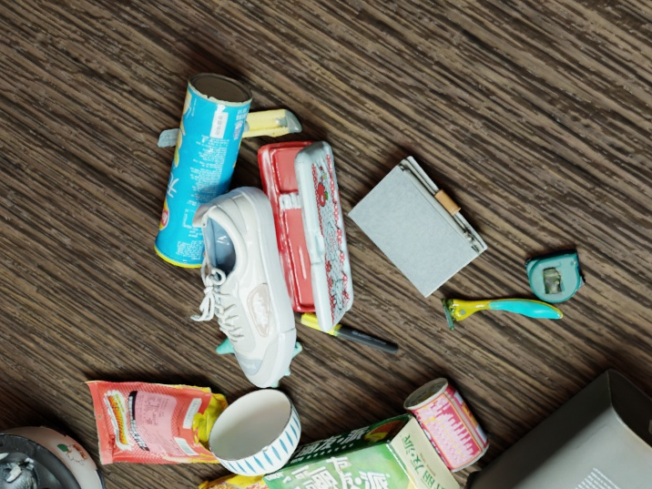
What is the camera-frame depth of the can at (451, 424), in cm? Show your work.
Edge pixels: (420, 386), (475, 462)
True span parallel to the image plane ≈ 11.0 cm
Span in the image = √((475 − 420)² + (462 − 386)²) = 94 px
Focal length ≈ 840 px
Depth = focal length × true span ÷ span in the image = 840 × 11.0 ÷ 94 = 98.3 cm
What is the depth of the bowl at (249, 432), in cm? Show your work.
Edge pixels: (209, 433), (300, 433)
True span parallel to the image plane ≈ 11.5 cm
Span in the image = 300 − 209 = 91 px
Depth = focal length × true span ÷ span in the image = 840 × 11.5 ÷ 91 = 106.2 cm
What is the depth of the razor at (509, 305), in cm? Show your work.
Edge pixels: (445, 314), (561, 312)
True span parallel to the image plane ≈ 12.9 cm
Span in the image = √((561 − 445)² + (314 − 312)²) = 116 px
Depth = focal length × true span ÷ span in the image = 840 × 12.9 ÷ 116 = 93.4 cm
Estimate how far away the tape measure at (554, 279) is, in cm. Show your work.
Edge pixels: (529, 285), (581, 272)
True span parallel to the image plane ≈ 5.7 cm
Span in the image = √((581 − 529)² + (285 − 272)²) = 54 px
Depth = focal length × true span ÷ span in the image = 840 × 5.7 ÷ 54 = 88.7 cm
